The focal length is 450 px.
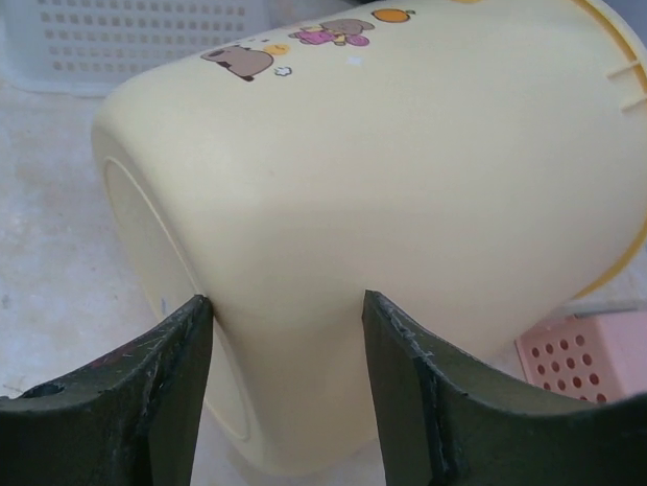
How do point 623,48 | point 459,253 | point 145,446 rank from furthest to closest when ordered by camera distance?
point 623,48 → point 459,253 → point 145,446

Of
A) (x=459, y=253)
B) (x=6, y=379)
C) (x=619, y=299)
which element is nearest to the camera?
(x=459, y=253)

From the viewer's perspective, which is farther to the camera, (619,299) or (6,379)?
(619,299)

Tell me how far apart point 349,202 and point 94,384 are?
3.78 inches

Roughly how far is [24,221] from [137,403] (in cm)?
32.4

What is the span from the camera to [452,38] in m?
0.193

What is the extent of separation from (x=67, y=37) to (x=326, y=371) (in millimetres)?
360

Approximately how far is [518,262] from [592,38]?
0.383ft

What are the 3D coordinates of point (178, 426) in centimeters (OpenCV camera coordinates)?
(-3.3, 4.2, 10.2)

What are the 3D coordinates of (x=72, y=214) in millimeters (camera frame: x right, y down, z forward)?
(-197, -22, 343)

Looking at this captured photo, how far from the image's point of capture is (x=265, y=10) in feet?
1.306

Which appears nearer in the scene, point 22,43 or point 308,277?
point 308,277

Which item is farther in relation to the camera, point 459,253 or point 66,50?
point 66,50

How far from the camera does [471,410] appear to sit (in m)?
0.064

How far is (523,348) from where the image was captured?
0.410m

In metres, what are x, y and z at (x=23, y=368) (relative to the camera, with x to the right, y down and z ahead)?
(-0.202, 0.084, 0.291)

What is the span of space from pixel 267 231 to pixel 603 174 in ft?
0.529

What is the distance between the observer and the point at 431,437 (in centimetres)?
8.0

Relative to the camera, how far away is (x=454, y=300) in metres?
0.176

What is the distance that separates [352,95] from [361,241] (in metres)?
0.054

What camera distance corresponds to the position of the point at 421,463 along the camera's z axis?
8.7 centimetres

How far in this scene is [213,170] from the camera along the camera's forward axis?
0.140 m

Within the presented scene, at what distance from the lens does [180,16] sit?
372 mm
